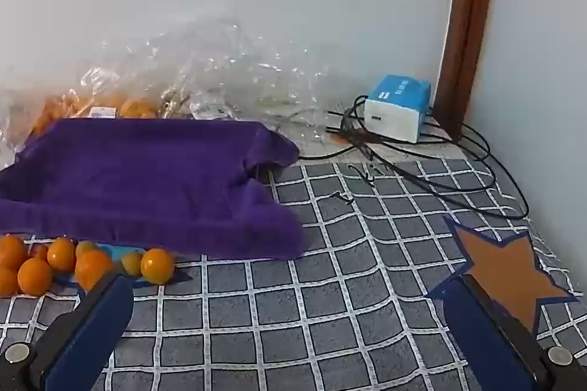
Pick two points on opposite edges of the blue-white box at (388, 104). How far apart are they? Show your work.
Physical span: about 9.3 cm
Edge pixels: (367, 98), (425, 115)
Span in pixels = sqrt((425 - 367)^2 + (115 - 98)^2) = 60 px
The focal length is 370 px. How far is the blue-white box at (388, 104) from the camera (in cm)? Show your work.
Distance = focal length * physical span / span in pixels = 370 * 9.3 / 60 = 57.4 cm
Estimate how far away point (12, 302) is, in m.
0.275
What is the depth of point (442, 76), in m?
0.677
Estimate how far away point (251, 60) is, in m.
0.558
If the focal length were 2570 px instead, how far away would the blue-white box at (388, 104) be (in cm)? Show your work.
Distance = focal length * physical span / span in pixels = 2570 * 9.3 / 60 = 398.4 cm
